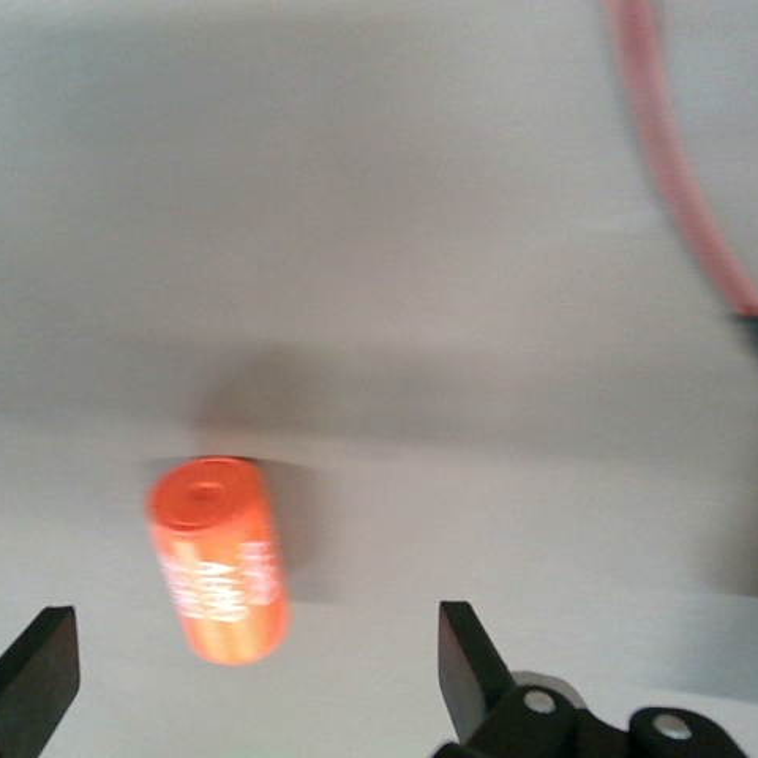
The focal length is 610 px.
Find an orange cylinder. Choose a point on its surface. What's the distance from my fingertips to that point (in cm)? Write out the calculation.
Where the fingertips would meet: at (261, 617), depth: about 16.4 cm
Orange cylinder: at (217, 559), depth: about 23.8 cm
Forward = object depth - fingertip depth = 23.8 - 16.4 = 7.4 cm
Right of the fingertips: about -2.2 cm
Down from the fingertips: about 0.6 cm
Distance = sqrt(forward^2 + right^2 + down^2) = sqrt(7.4^2 + (-2.2)^2 + 0.6^2) = 7.7 cm
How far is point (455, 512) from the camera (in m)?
0.255
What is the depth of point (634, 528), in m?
0.243
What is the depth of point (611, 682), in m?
0.295
